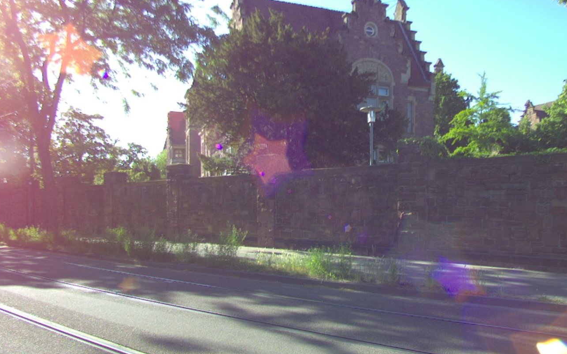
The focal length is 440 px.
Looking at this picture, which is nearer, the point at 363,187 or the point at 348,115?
the point at 363,187

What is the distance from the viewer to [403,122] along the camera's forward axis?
19800mm

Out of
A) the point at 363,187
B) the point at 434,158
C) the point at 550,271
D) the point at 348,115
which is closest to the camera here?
the point at 550,271

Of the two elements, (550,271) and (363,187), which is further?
(363,187)

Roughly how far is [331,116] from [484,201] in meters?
8.56

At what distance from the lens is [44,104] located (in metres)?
15.3

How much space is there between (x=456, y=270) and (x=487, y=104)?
4162cm

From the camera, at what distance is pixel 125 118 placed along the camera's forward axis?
20.3 metres

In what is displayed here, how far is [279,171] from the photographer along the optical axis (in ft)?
44.2

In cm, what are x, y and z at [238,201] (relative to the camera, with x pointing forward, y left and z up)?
(1429, 144, -77)

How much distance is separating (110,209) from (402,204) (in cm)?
1384

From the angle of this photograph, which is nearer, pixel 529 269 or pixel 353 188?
pixel 529 269

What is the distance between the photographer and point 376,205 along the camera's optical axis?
11018 mm

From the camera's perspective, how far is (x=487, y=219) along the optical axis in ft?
30.2

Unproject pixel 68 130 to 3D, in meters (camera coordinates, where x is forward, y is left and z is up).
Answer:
(43.90, 20.84, 4.31)

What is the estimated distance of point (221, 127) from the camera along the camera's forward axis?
1908cm

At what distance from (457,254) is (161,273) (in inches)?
264

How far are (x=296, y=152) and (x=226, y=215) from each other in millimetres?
5423

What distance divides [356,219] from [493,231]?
11.3 ft

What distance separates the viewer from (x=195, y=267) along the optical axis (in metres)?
10.0

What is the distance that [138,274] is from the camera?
1022 centimetres

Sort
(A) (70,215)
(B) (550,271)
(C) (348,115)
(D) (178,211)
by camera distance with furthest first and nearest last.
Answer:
(A) (70,215)
(C) (348,115)
(D) (178,211)
(B) (550,271)

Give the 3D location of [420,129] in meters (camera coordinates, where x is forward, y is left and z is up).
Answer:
(37.37, -11.72, 3.99)
